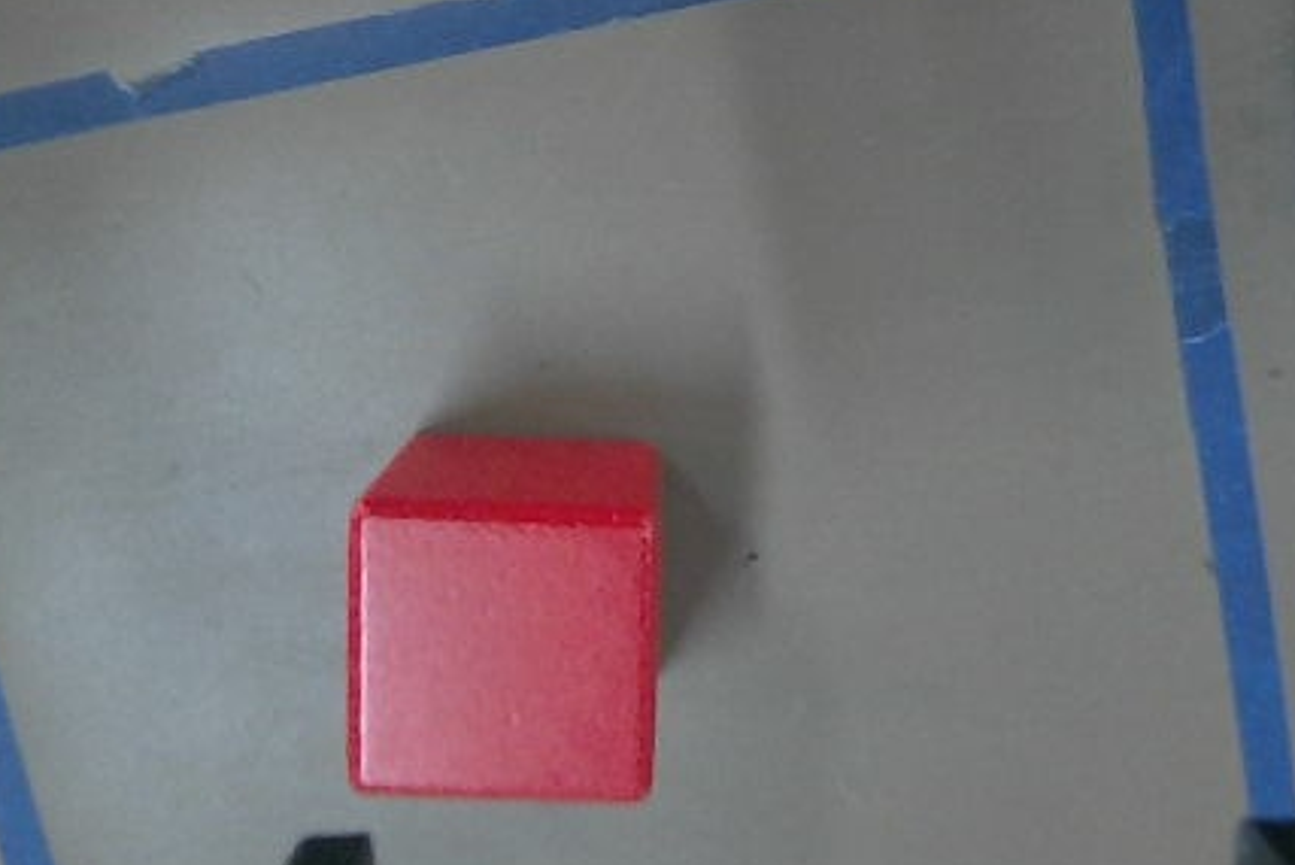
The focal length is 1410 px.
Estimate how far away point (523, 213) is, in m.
0.262
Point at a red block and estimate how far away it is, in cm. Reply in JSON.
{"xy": [507, 638], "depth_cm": 22.7}
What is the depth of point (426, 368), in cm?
26.7
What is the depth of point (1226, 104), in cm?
26.0
